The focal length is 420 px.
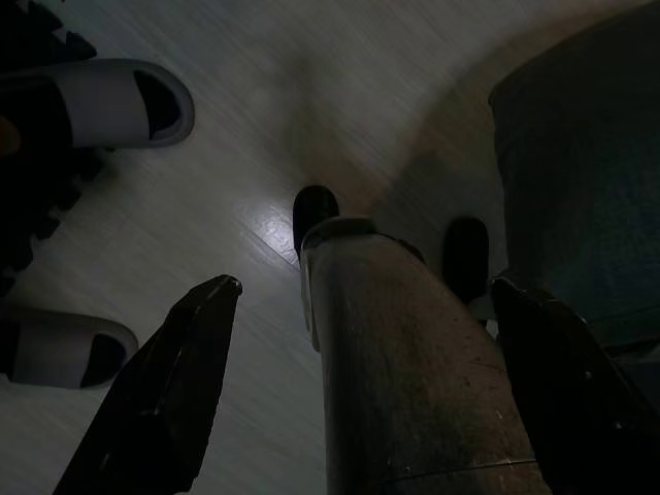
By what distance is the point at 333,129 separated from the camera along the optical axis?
1.914 feet

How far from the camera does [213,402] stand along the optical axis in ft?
0.29

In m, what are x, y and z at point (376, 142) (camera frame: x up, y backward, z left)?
(0.146, -0.592, -0.060)

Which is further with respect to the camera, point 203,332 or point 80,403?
point 80,403

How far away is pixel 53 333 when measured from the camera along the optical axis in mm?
571

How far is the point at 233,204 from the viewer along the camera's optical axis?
0.59m

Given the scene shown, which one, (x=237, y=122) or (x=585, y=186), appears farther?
(x=237, y=122)

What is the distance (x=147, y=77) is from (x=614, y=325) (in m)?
0.54

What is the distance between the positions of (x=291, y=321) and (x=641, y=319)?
0.45m

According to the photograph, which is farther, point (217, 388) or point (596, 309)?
point (596, 309)

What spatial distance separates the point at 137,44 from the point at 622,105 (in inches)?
21.44

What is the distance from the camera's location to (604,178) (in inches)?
10.31

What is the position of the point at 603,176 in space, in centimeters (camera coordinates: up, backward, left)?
(4.4, -26.3, -16.9)

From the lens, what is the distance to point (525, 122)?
33.1cm

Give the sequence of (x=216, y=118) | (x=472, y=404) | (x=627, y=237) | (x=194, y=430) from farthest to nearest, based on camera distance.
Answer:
(x=216, y=118), (x=627, y=237), (x=472, y=404), (x=194, y=430)

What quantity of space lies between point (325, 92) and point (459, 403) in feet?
1.73

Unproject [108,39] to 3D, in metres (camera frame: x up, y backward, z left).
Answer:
(0.267, -0.538, 0.289)

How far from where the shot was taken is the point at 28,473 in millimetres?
612

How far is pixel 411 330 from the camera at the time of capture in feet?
0.47

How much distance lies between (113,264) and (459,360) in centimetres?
57.0

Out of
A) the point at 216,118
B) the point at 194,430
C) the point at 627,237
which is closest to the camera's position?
the point at 194,430

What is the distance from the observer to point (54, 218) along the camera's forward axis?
1.843ft

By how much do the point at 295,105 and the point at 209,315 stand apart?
0.53m
